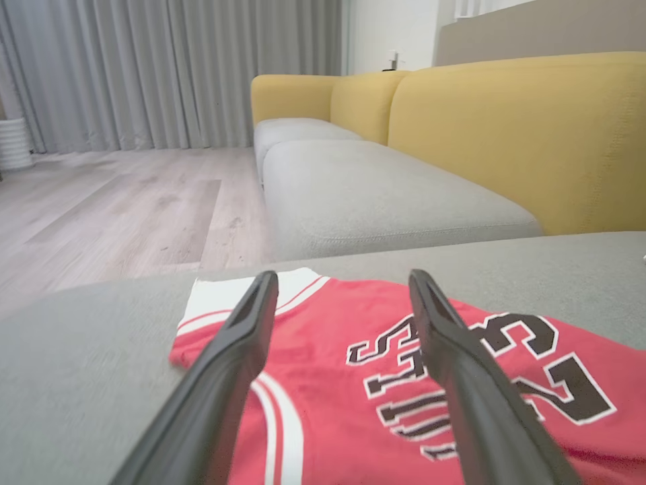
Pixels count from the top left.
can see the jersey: yes
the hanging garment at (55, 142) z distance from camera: not in this picture
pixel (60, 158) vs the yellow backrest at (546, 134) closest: the yellow backrest at (546, 134)
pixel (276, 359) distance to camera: 0.24 m
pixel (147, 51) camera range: 3.08 m
